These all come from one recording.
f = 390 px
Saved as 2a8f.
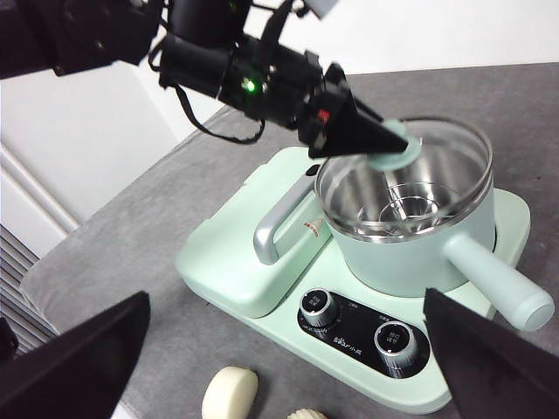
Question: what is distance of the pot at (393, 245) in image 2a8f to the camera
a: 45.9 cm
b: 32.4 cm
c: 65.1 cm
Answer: b: 32.4 cm

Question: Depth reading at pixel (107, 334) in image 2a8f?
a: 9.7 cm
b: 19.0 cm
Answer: a: 9.7 cm

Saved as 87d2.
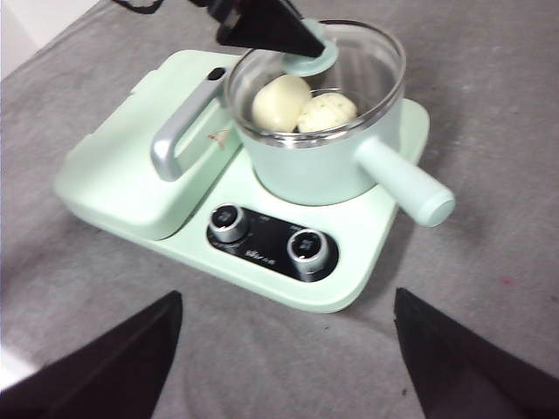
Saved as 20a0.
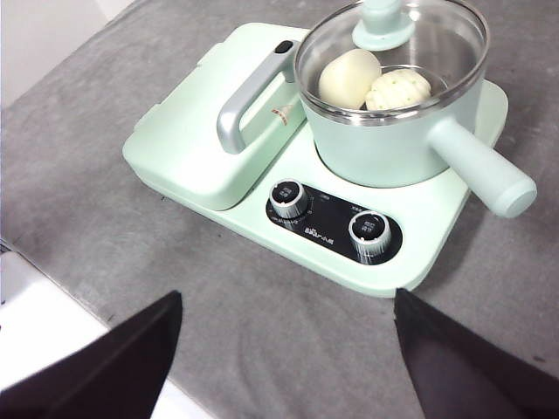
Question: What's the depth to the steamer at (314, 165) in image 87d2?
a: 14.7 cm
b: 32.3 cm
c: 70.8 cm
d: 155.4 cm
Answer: b: 32.3 cm

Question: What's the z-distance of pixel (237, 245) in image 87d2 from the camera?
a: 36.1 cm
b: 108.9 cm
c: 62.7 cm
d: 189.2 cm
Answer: a: 36.1 cm

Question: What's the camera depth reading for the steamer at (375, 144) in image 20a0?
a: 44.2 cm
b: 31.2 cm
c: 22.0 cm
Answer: b: 31.2 cm

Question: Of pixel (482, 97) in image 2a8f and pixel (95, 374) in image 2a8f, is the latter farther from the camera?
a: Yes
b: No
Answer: b: No

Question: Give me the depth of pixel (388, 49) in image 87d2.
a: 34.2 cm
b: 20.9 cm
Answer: a: 34.2 cm

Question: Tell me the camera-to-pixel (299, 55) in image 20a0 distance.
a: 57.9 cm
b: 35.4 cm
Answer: b: 35.4 cm

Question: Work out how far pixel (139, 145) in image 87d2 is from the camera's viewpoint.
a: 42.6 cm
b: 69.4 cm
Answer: a: 42.6 cm

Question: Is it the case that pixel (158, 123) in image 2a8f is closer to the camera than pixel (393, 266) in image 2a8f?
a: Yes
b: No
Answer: b: No

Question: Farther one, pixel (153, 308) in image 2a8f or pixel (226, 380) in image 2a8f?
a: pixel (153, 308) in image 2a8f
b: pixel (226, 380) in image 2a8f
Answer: a: pixel (153, 308) in image 2a8f

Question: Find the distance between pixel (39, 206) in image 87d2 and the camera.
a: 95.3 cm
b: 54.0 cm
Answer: b: 54.0 cm

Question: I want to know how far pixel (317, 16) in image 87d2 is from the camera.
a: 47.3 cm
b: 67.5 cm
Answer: b: 67.5 cm

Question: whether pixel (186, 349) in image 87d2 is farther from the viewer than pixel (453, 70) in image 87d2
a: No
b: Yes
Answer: a: No

